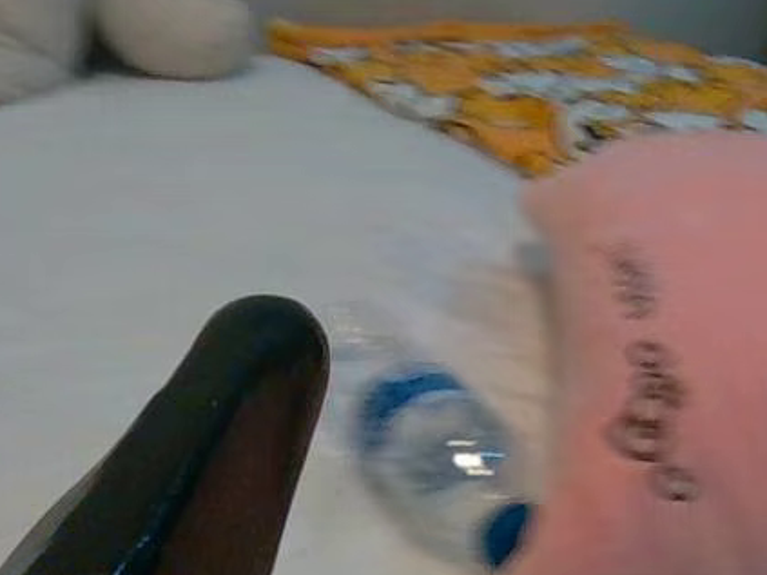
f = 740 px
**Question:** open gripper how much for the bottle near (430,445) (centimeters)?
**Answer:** about 6.3 cm

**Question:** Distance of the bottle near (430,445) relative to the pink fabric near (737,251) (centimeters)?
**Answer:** about 15.7 cm

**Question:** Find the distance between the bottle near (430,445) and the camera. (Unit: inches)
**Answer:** about 12.8 in

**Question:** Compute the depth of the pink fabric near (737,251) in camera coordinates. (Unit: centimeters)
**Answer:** about 31.8 cm

